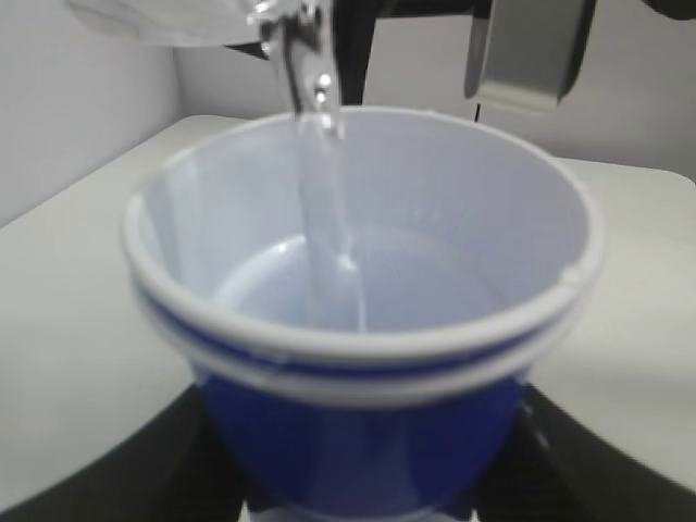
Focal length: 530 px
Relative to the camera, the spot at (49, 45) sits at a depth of 45.4 cm.
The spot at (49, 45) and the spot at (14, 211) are 14.3 cm apart.
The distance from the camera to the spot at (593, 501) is 6.4 cm.
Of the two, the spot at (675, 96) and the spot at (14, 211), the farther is the spot at (675, 96).
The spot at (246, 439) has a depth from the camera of 7.8 cm.
